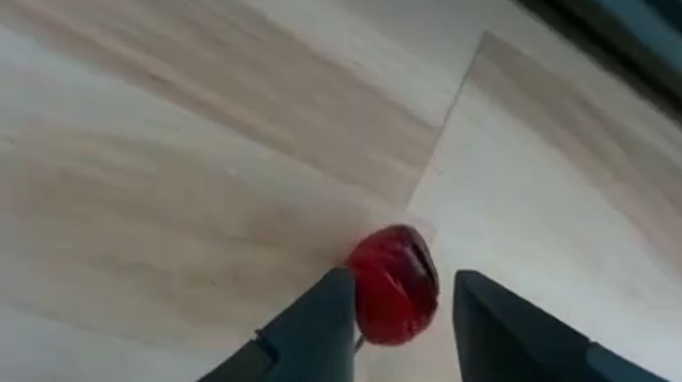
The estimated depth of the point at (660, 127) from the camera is fifteen centimetres.
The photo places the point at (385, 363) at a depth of thirteen centimetres.
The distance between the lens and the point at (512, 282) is fourteen centimetres.
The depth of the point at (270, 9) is eleven centimetres.
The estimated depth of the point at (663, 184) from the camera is sixteen centimetres.
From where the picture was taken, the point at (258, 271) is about twelve centimetres away.
